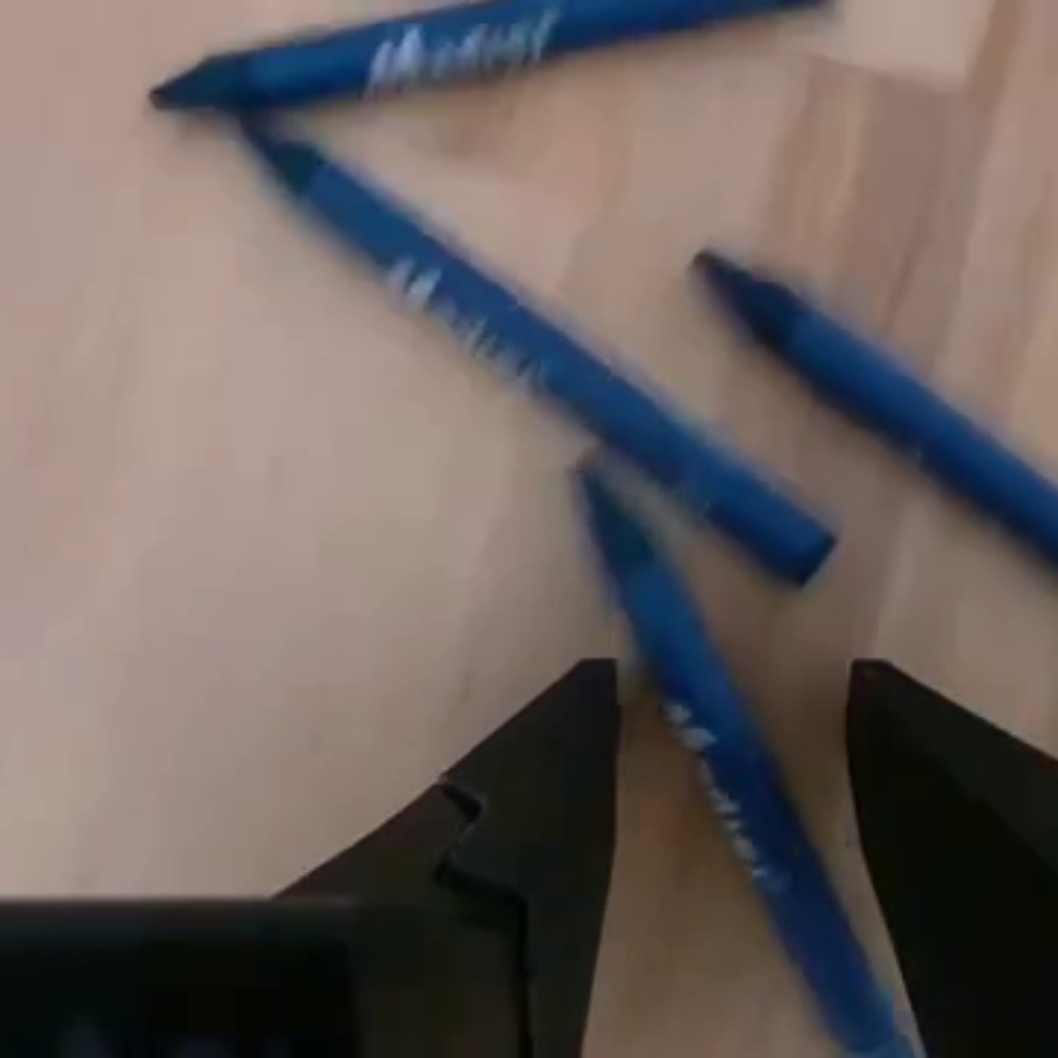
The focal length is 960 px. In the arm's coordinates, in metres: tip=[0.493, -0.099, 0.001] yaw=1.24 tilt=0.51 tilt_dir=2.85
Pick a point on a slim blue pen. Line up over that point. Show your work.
Slim blue pen: at (712, 724)
Going straight down, the gripper lands at: (742, 695)
Gap right in the image ≈ -0.003 m
Gap up in the image ≈ -0.003 m
Image right, in the arm's axes = (cos(yaw), sin(yaw)) = (cos(1.24), sin(1.24)) = (0.325, 0.946)
Image up, in the arm's axes = (-sin(yaw), cos(yaw)) = (-0.946, 0.325)
Move = gap right × image right + gap up × image up = -0.003 × (0.325, 0.946) + (-0.003) × (-0.946, 0.325) = (0.002, -0.004) m
Goal = tip + move = (0.493, -0.099) + (0.002, -0.004) = (0.495, -0.103) m
Distance to move = √(0.002² + (-0.004)²) = 0.004 m
Already lined up (within 0.02 m)? 0.004 < 0.02, so yes
